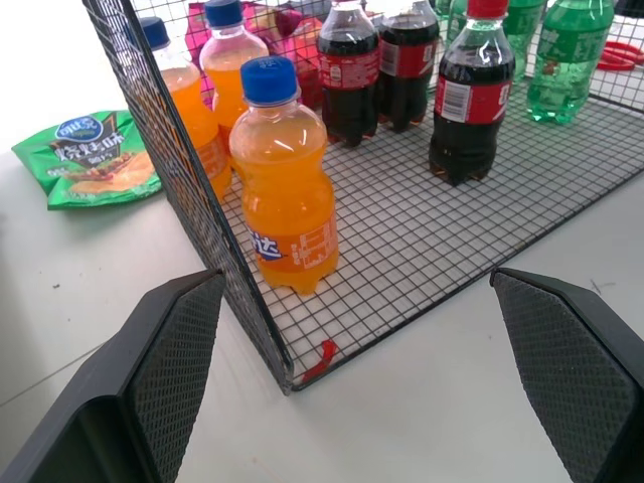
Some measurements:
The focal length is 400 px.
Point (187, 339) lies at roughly 3.1 in from the camera.
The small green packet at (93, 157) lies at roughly 17.5 in from the camera.
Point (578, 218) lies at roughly 12.8 in from the camera.
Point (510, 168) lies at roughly 15.3 in from the camera.
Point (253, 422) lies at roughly 9.0 in from the camera.
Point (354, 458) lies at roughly 8.2 in from the camera.
